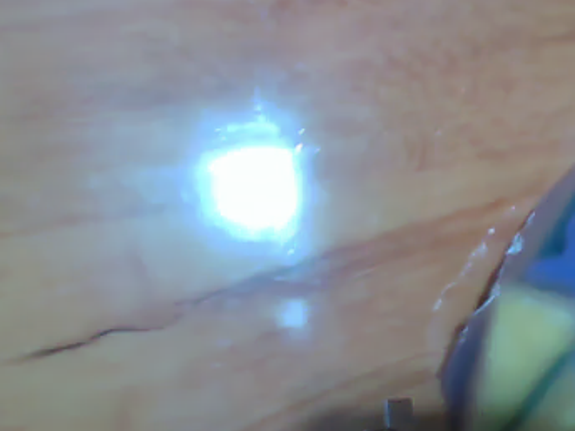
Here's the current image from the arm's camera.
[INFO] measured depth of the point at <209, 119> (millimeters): 385
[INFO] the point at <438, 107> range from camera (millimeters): 388
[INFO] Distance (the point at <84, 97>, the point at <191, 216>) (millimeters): 77
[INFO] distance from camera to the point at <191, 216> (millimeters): 380
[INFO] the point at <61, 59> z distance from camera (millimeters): 387
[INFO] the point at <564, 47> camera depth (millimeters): 392
